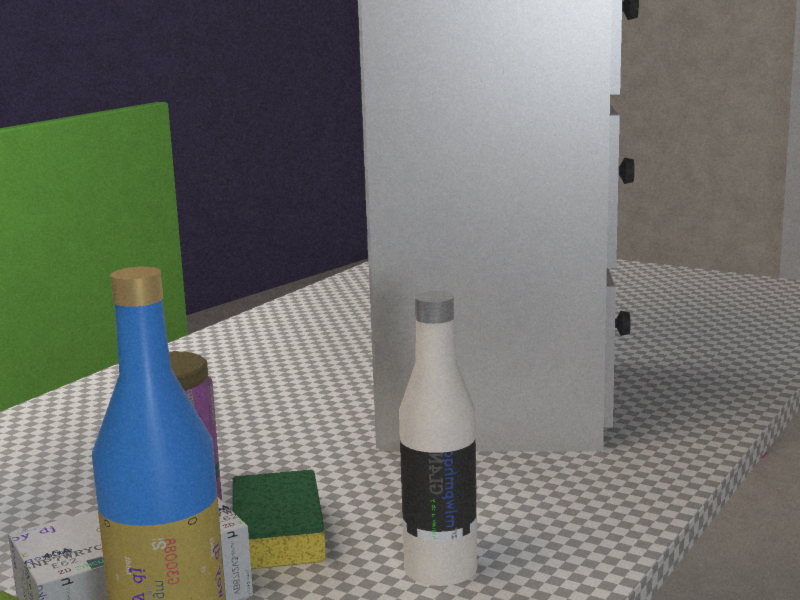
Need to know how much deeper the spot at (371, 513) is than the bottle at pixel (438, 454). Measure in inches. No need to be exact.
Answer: 6 inches
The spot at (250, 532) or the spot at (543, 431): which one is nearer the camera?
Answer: The spot at (250, 532)
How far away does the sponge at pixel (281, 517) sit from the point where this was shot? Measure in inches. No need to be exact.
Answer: 38 inches
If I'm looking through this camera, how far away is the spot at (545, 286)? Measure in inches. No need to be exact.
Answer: 44 inches
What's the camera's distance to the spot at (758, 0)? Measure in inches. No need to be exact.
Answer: 159 inches
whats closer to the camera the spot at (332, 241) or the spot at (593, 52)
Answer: The spot at (593, 52)
